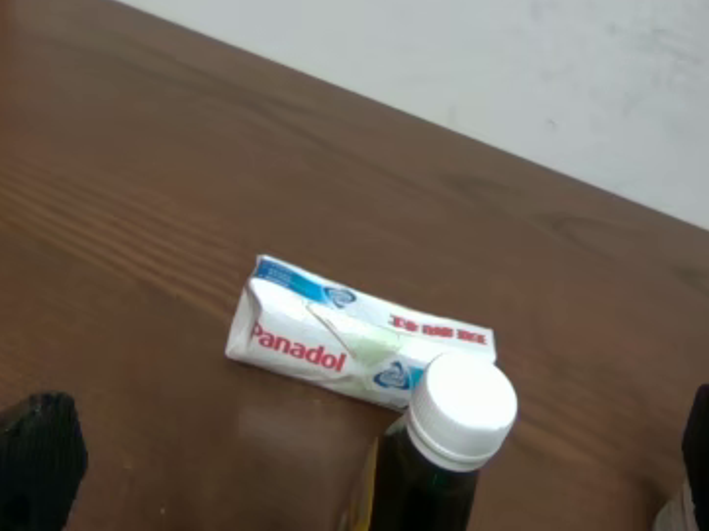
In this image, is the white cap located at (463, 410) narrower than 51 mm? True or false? true
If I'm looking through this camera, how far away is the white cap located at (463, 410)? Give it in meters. 0.183 m
